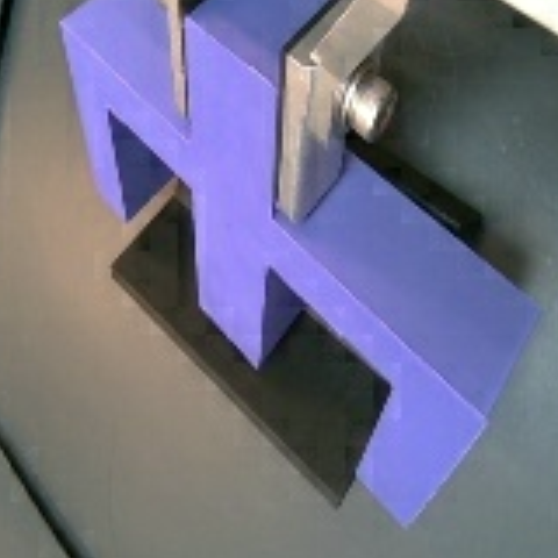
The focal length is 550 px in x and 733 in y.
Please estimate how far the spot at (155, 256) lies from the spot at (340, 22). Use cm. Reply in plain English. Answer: Around 14.1 centimeters, point to point.
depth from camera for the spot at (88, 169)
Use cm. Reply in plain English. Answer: About 27.4 centimeters.
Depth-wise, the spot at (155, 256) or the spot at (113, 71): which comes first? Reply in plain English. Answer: The spot at (113, 71).
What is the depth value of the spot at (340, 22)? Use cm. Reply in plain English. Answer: It's about 11.4 centimeters away.
